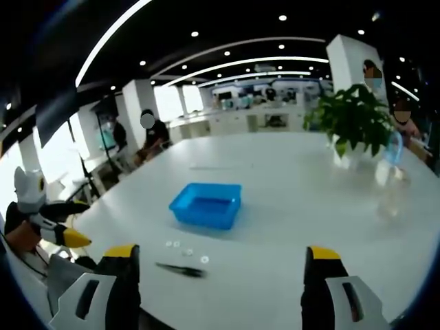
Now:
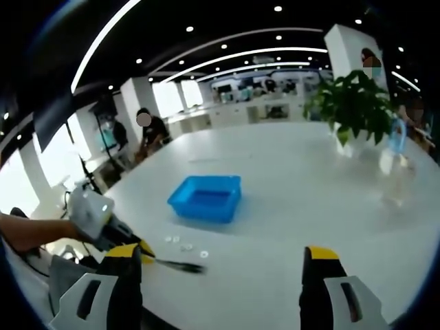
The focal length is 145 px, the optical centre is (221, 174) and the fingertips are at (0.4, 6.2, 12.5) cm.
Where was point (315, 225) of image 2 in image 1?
[313, 233]
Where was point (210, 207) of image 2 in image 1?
[212, 214]
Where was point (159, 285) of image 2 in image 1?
[158, 288]
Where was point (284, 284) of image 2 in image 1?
[284, 289]
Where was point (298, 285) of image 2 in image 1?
[300, 286]
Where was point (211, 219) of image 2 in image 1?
[212, 226]
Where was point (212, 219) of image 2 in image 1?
[212, 226]
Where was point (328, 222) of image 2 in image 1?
[325, 230]
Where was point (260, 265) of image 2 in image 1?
[259, 270]
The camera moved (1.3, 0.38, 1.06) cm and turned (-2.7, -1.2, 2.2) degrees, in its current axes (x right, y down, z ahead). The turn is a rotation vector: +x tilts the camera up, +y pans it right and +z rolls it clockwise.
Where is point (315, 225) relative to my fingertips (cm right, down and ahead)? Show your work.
Same point in image 1: (313, 233)
Lens distortion: too large to triangulate
Depth by eye ≈ 24.5 cm
Right of the camera ≈ 19.7 cm
Down from the camera ≈ 10.9 cm
From the fingertips = (right, down, depth) - fingertips = (19.7, 10.9, 24.5) - (0.4, 6.2, 12.5) = (19.3, 4.7, 12.0) cm
Between the fingers? no
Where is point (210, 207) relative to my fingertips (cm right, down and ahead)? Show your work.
Same point in image 1: (212, 214)
Lens distortion: small
With the camera's turn undone = (212, 214) rotated by (2.7, 1.2, -2.2) degrees = (217, 207)
Parallax in x = 217 - 210 = 7 px, too small to triangulate
Depth by eye ≈ 30.7 cm
Right of the camera ≈ -2.4 cm
Down from the camera ≈ 7.4 cm
From the fingertips = (right, down, depth) - fingertips = (-2.4, 7.4, 30.7) - (0.4, 6.2, 12.5) = (-2.8, 1.2, 18.2) cm
Between the fingers? no
